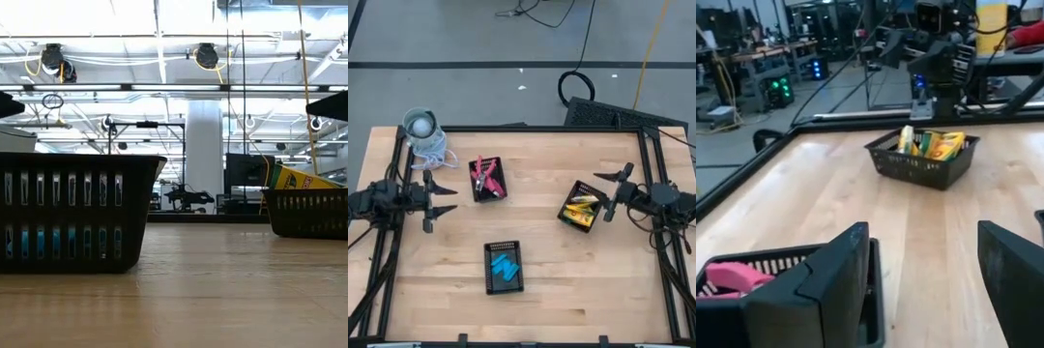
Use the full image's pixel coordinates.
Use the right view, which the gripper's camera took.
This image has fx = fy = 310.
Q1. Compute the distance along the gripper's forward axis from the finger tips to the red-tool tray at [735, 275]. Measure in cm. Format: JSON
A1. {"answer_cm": 12.1}

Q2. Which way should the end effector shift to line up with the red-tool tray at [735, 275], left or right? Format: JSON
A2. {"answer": "left"}

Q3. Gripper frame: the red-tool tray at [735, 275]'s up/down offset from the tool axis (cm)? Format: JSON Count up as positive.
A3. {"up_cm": -11.2}

